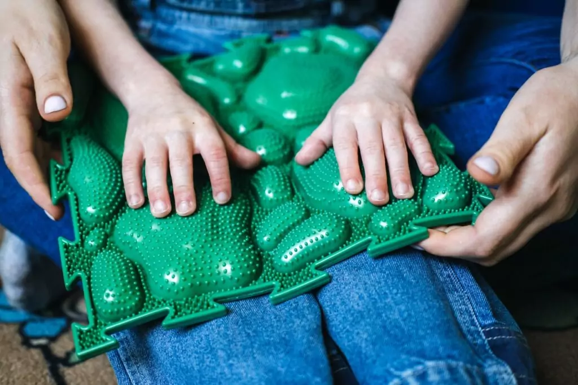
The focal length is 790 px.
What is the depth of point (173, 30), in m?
0.69
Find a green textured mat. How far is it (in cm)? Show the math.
Position in the image: (260, 207)
Opposite edges: (62, 244), (440, 134)
Apparent span = √((440 - 62)² + (244 - 134)²) = 394 px
Physical span ≈ 26.0 cm
Depth = focal length · physical span / apparent span = 790 · 26.0 / 394 = 52.1 cm
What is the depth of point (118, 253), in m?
0.51
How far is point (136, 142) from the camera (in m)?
0.54
